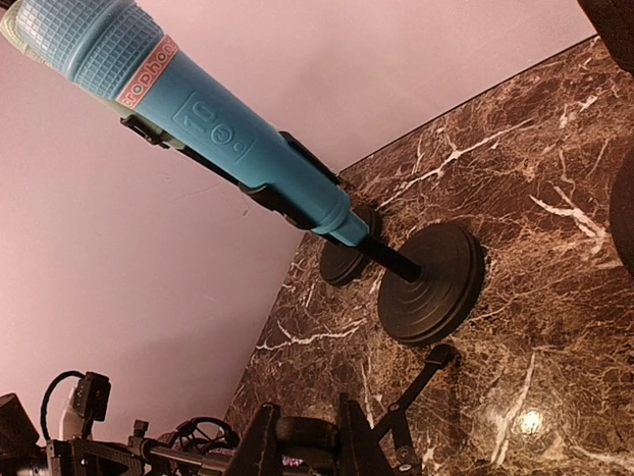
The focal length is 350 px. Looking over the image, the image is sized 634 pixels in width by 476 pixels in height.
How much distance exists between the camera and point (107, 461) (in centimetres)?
24.6

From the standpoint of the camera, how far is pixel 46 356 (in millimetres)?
456

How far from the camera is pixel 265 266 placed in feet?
2.183

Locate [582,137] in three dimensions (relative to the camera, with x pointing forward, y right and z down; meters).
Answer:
(0.208, 0.205, -0.077)

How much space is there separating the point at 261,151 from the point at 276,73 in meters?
0.418

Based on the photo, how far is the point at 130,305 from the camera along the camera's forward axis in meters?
0.543

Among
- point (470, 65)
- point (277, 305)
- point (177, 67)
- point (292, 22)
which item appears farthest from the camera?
point (277, 305)

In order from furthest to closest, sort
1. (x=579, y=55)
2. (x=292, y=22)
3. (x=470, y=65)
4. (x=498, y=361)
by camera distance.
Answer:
(x=292, y=22) → (x=470, y=65) → (x=579, y=55) → (x=498, y=361)

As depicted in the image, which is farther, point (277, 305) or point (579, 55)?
point (277, 305)

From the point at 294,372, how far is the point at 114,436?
38.6 cm

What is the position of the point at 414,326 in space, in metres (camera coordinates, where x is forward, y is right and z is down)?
(0.263, 0.077, 0.070)

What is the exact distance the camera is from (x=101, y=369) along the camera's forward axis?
49.9 cm

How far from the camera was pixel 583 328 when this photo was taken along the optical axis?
155 mm

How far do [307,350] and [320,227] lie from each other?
0.861 ft

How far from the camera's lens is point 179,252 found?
59.8cm

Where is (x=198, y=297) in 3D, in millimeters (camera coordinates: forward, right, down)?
(600, -214, 107)

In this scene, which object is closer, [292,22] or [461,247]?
[461,247]

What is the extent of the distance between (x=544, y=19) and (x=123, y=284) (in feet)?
2.331

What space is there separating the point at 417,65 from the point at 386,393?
38.1 centimetres

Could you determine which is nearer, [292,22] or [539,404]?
[539,404]

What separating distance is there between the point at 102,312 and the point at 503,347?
0.590 meters

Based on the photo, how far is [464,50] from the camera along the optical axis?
348 mm

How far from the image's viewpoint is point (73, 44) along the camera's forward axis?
0.327 ft
